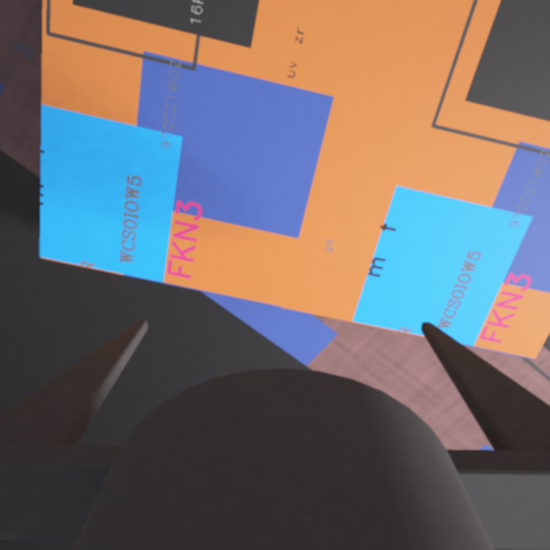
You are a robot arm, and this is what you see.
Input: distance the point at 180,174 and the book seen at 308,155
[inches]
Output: 2.2in.
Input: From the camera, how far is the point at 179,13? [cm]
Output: 15.8cm.
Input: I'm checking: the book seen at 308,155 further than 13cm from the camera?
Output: Yes.
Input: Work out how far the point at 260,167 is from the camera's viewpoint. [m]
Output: 0.179m.
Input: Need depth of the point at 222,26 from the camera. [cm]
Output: 15.9cm.
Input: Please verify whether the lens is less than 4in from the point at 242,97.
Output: No.
